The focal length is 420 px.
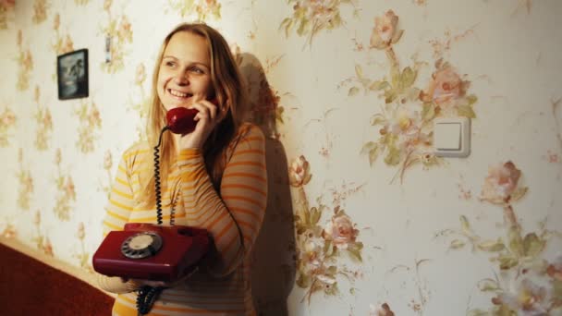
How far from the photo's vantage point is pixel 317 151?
3.47 feet

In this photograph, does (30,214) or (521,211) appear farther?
(30,214)

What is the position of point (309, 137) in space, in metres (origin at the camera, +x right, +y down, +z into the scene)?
(0.07, -0.05, 1.07)

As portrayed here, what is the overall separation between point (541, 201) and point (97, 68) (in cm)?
168

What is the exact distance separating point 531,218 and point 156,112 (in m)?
0.90

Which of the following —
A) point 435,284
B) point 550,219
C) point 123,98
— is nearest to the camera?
point 550,219

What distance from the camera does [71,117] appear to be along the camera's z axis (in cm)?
195

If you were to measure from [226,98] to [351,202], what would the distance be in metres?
0.40

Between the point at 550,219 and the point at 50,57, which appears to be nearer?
the point at 550,219

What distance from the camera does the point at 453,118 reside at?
0.82 m

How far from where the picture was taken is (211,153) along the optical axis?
101cm

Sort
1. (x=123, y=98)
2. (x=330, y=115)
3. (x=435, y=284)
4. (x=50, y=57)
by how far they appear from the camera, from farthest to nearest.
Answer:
(x=50, y=57) > (x=123, y=98) > (x=330, y=115) > (x=435, y=284)

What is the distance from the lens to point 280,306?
118cm

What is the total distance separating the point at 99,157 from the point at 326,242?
1186 mm

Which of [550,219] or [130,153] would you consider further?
[130,153]

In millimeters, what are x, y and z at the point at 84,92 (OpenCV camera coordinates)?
(-864, -286, 1837)

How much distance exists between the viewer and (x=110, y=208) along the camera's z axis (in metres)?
1.12

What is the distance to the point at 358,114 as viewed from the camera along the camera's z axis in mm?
967

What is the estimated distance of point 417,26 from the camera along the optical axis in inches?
34.0

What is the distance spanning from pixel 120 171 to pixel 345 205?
23.8 inches

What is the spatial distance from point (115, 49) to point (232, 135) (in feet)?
3.07

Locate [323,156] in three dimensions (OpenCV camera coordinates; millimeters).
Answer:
(105, -3, 1047)

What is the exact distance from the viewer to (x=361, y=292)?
39.0 inches
